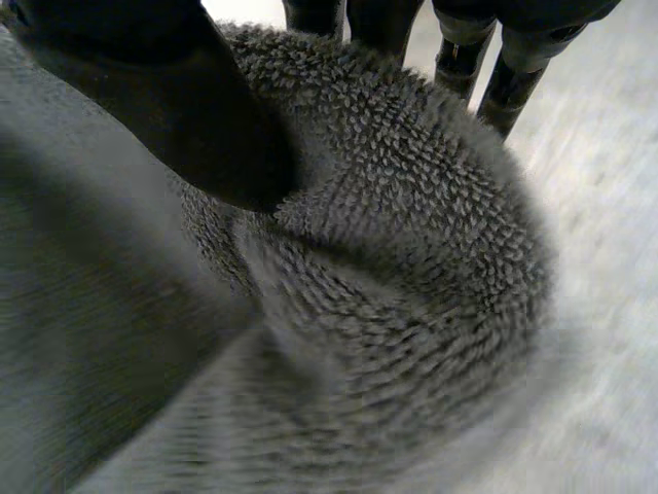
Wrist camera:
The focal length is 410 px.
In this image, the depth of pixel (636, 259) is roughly 0.56 m.
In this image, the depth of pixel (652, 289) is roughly 0.53 m.
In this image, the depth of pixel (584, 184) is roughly 0.65 m.
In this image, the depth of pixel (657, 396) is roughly 0.47 m.
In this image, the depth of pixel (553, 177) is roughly 0.67 m.
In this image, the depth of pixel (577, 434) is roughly 0.47 m.
